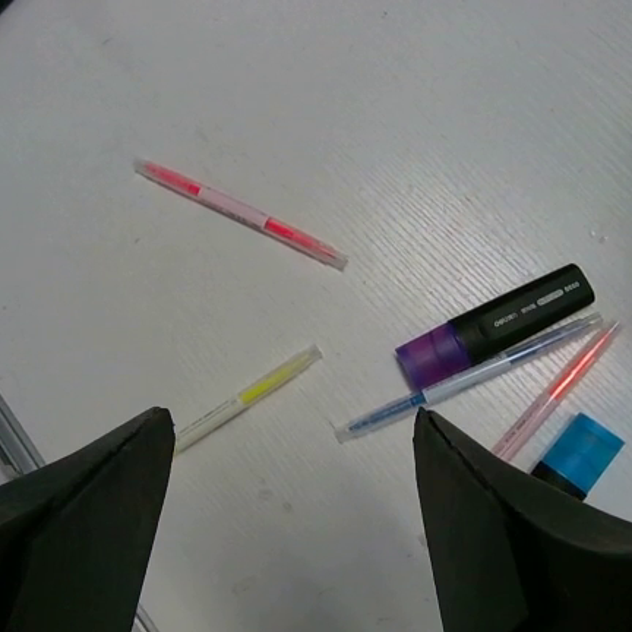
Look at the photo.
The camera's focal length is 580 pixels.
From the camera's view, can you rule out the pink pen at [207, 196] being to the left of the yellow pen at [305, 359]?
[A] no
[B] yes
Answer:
A
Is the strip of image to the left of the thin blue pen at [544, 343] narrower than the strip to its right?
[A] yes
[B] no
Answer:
B
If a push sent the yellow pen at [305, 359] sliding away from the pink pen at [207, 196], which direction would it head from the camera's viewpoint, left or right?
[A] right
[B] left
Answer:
A
